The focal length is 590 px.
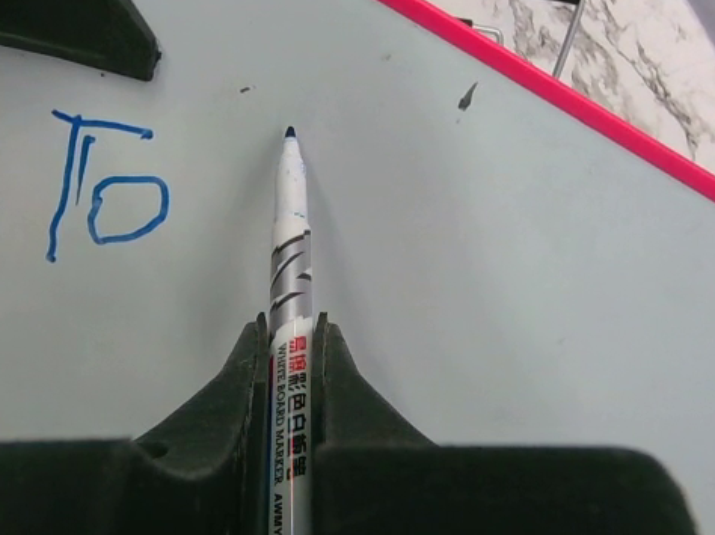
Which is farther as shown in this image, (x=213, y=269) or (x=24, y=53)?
(x=213, y=269)

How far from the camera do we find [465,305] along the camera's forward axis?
19.5cm

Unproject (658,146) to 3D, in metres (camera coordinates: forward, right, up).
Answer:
(0.162, 0.080, 0.032)

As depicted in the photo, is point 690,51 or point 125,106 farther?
point 690,51

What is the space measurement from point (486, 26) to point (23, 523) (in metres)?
0.512

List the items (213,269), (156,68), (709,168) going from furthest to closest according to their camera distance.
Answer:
(709,168) > (213,269) > (156,68)

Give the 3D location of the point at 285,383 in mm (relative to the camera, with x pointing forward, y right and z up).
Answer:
(119, -15, -23)

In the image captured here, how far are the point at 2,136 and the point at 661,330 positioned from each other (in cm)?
22.0

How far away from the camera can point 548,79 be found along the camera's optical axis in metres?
0.157

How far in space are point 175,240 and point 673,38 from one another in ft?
1.679

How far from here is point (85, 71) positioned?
0.551 ft

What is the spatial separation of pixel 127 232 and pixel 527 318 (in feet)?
0.446

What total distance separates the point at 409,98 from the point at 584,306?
8.7 centimetres

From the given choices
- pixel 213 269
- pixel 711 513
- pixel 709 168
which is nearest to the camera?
pixel 213 269

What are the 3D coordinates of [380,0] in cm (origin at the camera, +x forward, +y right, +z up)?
(15.0, 0.6, 6.8)

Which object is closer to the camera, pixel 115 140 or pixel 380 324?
pixel 115 140

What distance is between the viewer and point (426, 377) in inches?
8.42

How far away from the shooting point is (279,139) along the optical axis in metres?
0.171

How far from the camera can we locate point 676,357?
0.199 m

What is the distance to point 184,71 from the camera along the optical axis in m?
0.164

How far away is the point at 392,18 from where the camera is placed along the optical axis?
15.1cm

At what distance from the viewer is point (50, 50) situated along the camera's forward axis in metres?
0.156

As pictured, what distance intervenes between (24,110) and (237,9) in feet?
0.254
